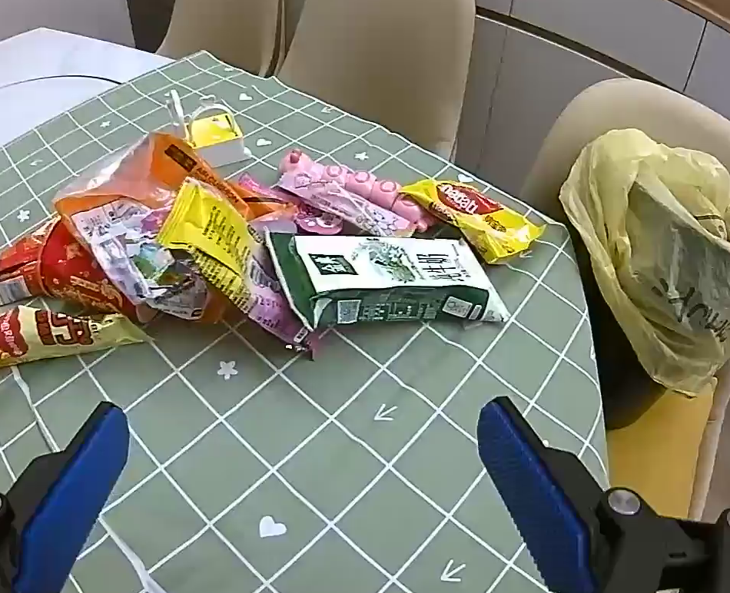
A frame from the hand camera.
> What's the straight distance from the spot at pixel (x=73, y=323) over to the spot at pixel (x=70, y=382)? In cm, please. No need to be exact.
5 cm
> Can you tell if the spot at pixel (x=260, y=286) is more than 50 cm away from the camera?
no
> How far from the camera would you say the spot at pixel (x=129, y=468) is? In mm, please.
251 mm
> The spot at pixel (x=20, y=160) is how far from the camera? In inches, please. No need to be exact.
17 in
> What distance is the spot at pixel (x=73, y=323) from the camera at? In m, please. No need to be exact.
0.26 m
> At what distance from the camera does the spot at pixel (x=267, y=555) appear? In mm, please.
230 mm
